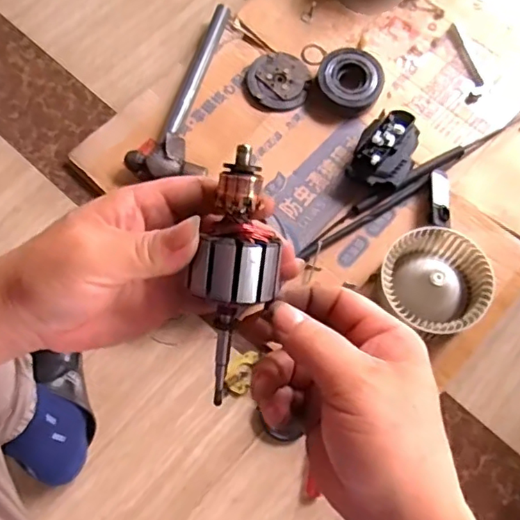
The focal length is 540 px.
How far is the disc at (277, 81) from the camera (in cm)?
89.5
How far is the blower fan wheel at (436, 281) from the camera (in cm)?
75.0
